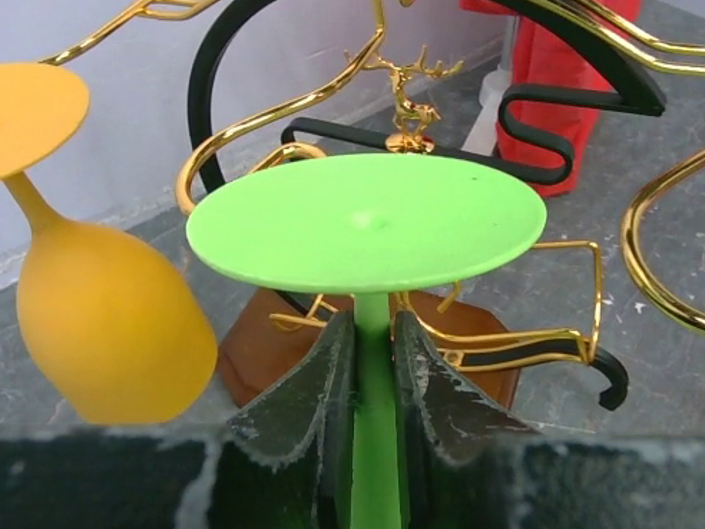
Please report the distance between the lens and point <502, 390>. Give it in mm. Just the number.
383
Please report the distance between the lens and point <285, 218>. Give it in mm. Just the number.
120
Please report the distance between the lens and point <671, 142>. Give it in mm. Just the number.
571
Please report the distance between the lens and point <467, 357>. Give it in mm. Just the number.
382
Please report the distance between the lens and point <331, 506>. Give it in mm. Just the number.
67
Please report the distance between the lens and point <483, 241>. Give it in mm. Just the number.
106
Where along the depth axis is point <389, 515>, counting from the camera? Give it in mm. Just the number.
125
